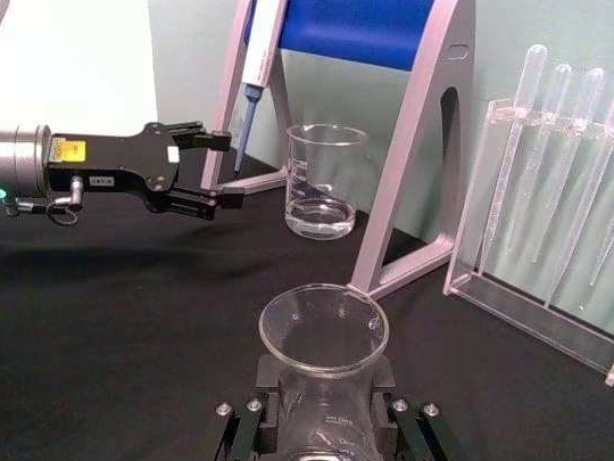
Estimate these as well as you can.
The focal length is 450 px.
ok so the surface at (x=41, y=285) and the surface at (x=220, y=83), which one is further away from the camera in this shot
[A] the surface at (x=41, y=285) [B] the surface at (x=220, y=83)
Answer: B
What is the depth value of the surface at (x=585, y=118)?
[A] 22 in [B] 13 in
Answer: B
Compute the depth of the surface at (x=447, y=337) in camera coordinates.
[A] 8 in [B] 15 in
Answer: B
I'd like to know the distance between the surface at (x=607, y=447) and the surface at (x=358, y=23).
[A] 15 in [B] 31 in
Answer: A
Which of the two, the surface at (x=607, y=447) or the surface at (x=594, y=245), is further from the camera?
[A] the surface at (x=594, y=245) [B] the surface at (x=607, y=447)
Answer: A
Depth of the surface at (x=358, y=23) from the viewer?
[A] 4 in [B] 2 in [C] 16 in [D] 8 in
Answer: C
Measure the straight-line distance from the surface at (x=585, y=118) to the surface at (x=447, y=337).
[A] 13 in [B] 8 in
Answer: B
